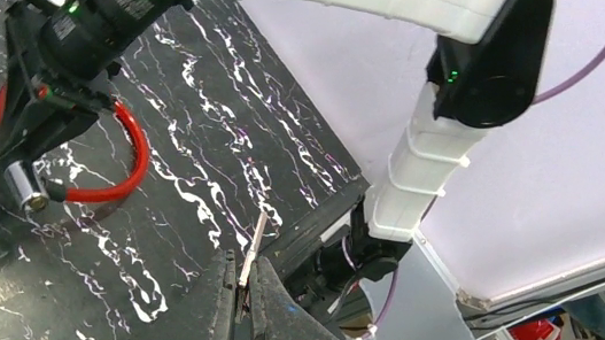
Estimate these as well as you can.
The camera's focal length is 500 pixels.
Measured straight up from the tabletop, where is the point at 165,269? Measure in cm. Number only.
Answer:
0.0
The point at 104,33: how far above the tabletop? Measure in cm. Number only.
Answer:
19.4
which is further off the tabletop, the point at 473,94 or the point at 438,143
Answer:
point at 473,94
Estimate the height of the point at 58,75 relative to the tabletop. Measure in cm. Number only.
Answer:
15.7
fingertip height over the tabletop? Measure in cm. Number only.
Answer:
34.7
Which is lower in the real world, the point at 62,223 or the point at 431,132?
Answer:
point at 62,223
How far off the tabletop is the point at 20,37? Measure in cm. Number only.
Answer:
14.2
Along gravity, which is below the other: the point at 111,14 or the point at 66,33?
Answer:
point at 66,33
